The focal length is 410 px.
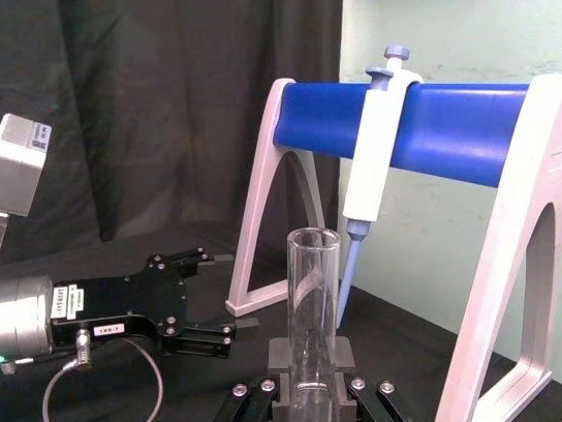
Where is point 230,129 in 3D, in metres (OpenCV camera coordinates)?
(-0.097, -0.157, 0.794)

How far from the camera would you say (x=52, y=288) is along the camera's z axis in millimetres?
300

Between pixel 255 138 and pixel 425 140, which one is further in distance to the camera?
pixel 255 138

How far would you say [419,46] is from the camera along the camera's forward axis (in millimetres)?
722

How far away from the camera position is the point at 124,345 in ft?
1.421

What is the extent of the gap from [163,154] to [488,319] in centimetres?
62.5

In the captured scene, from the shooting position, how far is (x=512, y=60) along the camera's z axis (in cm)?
61.8

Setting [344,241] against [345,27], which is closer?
[345,27]

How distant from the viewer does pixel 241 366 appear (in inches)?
16.07

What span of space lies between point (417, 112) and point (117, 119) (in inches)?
20.94

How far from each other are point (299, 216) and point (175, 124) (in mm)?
326

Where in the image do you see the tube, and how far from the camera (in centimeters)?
(313, 303), 13.0 centimeters

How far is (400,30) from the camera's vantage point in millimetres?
745

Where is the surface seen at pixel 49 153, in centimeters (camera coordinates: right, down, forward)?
(-35.7, -8.8, 62.2)

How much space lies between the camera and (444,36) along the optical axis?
0.687 m

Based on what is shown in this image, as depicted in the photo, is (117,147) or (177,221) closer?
(117,147)

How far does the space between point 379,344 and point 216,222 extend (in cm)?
45.6

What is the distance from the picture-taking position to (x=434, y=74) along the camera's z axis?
71.3 cm
